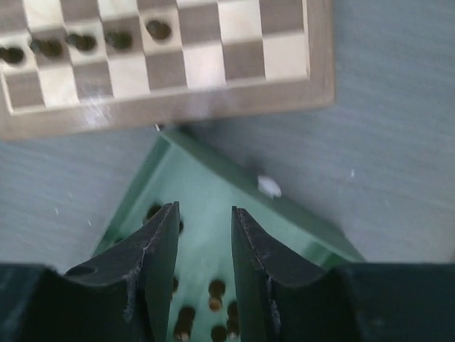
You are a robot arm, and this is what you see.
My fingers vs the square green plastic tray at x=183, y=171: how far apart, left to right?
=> left 0.8 inches
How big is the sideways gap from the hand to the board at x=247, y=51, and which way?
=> right 1.2 inches
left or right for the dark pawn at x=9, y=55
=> left
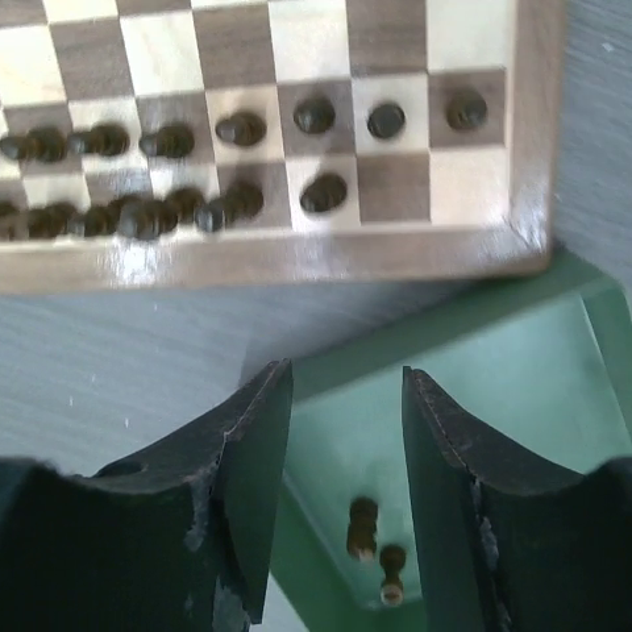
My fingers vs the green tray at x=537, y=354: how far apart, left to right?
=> right 3.9 inches
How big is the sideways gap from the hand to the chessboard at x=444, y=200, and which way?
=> right 1.6 inches
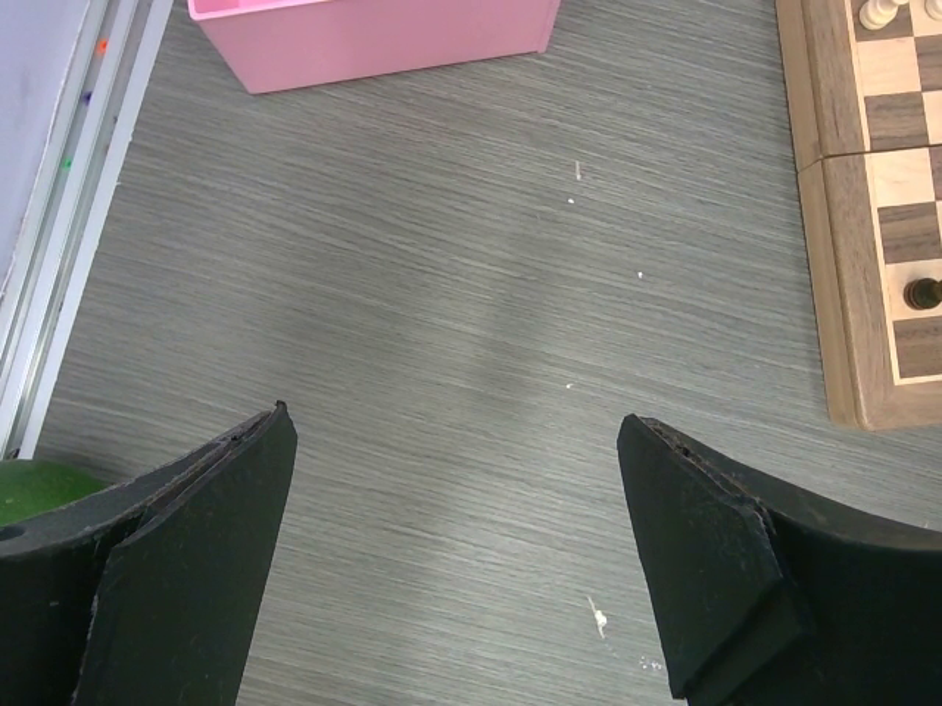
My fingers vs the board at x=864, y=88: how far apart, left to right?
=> right 8.3 inches
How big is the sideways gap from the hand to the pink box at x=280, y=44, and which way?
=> left 3.4 inches
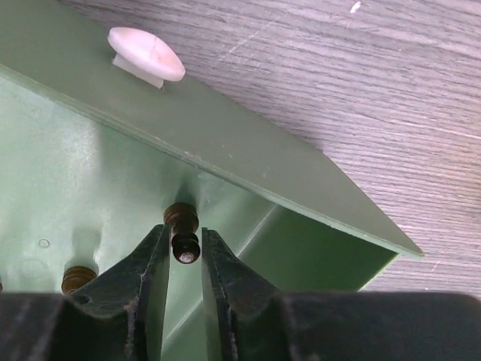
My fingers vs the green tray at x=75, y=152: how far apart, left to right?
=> left 1.7 inches
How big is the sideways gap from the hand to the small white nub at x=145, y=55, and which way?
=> left 0.3 inches
